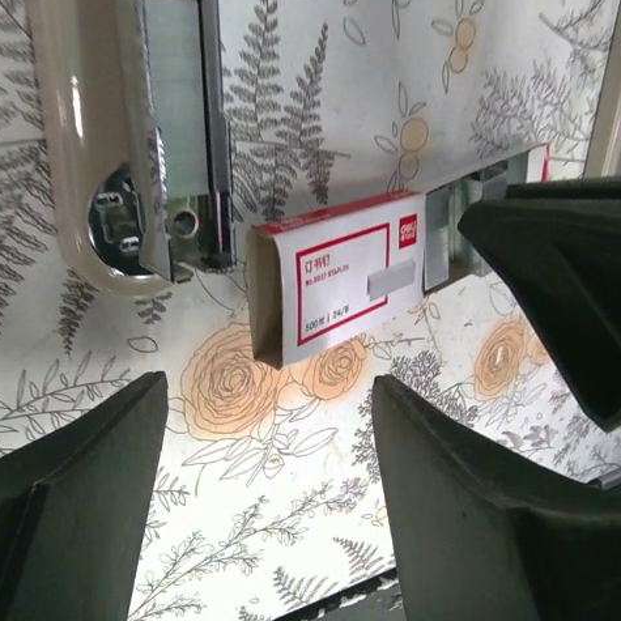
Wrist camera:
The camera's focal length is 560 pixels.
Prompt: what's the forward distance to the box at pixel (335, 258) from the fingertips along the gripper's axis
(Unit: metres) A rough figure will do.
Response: About 0.03 m, forward only.

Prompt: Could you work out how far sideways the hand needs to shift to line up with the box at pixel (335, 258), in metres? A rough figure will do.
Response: Probably 0.02 m right.

